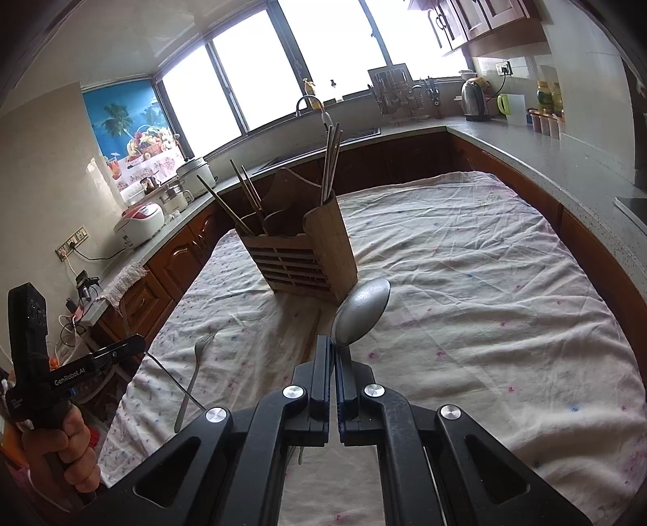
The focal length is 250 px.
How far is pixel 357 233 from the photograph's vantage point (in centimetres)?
48.7

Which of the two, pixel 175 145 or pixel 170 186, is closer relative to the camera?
pixel 170 186

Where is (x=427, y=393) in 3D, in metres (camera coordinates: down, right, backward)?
(0.111, 0.095, -0.208)

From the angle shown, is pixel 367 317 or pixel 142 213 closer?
pixel 367 317

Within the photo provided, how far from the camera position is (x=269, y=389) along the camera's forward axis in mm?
271

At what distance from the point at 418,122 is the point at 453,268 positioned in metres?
1.333

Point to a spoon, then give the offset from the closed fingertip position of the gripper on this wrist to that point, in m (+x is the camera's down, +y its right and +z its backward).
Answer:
(361, 311), offset (-0.022, 0.013, 0.022)

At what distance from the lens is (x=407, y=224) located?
1.487 feet

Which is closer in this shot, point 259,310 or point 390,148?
point 259,310

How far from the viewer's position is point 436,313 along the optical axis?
27.7cm

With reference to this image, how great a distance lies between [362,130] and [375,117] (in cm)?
15.0

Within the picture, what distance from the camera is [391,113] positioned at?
1306 millimetres

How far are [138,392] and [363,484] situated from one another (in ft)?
1.381

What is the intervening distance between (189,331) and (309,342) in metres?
0.264

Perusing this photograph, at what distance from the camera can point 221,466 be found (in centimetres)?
5.1

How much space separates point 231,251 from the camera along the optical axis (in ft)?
2.128

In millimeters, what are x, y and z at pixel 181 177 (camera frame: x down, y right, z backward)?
(-778, -1137, -1570)

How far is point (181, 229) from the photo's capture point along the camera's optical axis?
1.177 m
